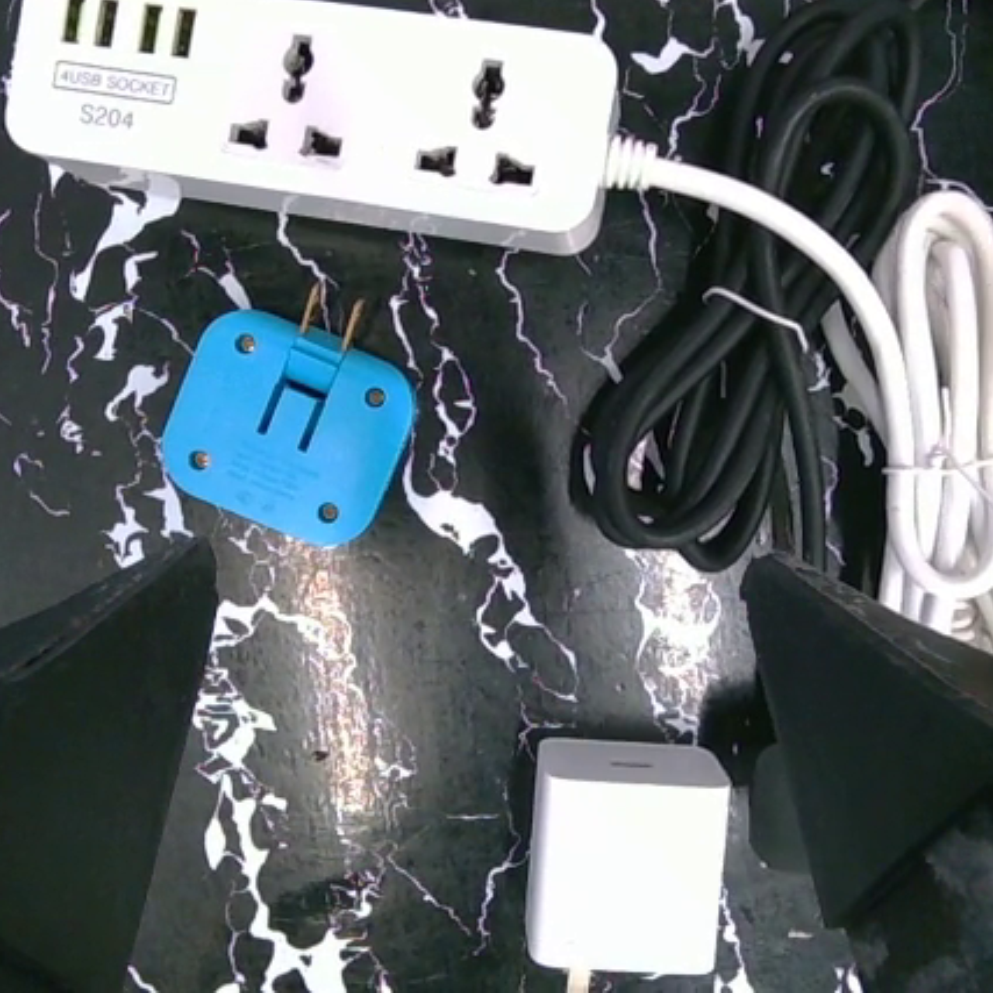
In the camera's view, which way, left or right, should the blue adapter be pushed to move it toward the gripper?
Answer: Right.
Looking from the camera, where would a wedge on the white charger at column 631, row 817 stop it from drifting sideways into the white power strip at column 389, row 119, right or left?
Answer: Left.
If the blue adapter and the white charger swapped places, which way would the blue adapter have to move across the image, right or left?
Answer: Right.
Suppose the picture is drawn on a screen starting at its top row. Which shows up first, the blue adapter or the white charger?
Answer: The blue adapter.
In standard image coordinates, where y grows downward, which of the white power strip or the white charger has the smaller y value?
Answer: The white power strip.
